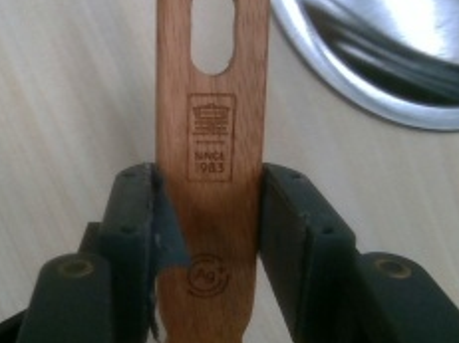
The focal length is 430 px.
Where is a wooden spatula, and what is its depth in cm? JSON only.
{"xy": [209, 104], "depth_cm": 8.5}
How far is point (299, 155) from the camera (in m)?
0.160
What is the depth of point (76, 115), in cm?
14.9
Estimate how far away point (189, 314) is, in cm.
9.3
